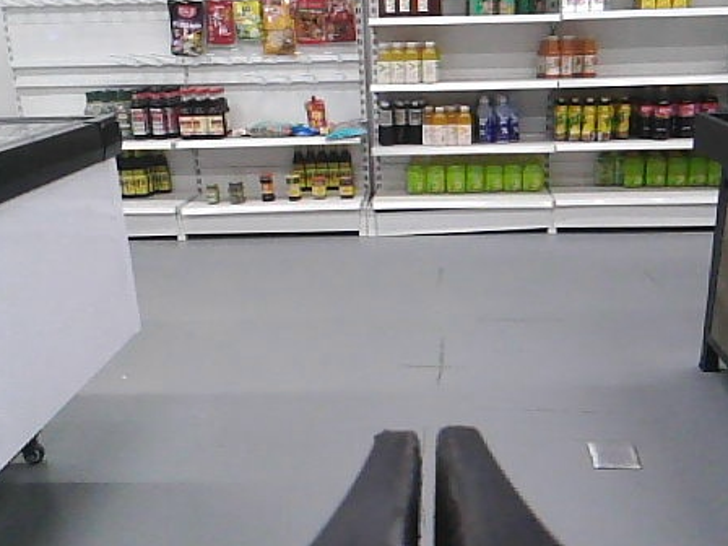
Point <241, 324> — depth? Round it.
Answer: 292 cm
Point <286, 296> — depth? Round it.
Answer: 319 cm
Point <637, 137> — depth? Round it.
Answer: 388 cm
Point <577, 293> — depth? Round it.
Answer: 304 cm
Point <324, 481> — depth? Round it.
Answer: 188 cm
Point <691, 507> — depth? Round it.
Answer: 170 cm
